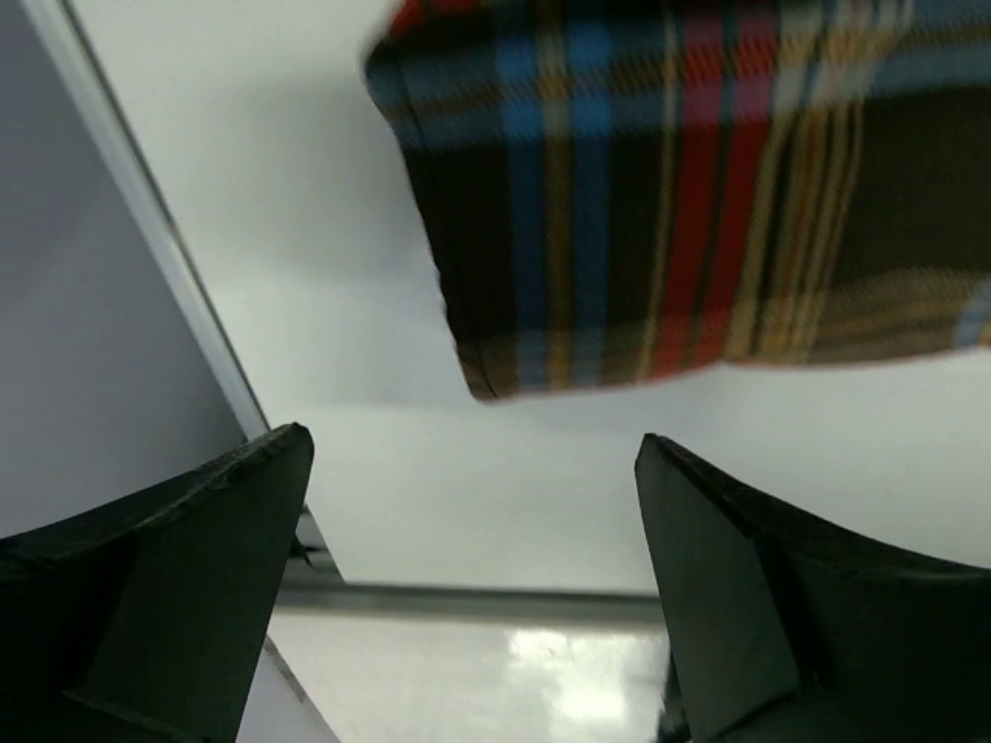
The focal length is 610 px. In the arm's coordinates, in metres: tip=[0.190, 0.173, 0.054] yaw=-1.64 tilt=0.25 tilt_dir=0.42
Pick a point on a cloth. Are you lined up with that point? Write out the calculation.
Cloth: at (672, 186)
Spot straight below the gripper: (492, 349)
Offset right in the image: about 0.043 m
Offset up in the image: about 0.052 m
Image right, in the arm's axes = (cos(yaw), sin(yaw)) = (cos(-1.64), sin(-1.64)) = (-0.069, -0.998)
Image up, in the arm's axes = (-sin(yaw), cos(yaw)) = (0.998, -0.069)
Move = offset right * image right + offset up * image up = 0.043 * (-0.069, -0.998) + 0.052 * (0.998, -0.069) = (0.049, -0.047) m
New position = tip + move = (0.190, 0.173) + (0.049, -0.047) = (0.239, 0.126) m
Distance to move = sqrt(0.049^2 + (-0.047)^2) = 0.068 m
Lined up (within 0.02 m)? 0.068 >= 0.02, so no
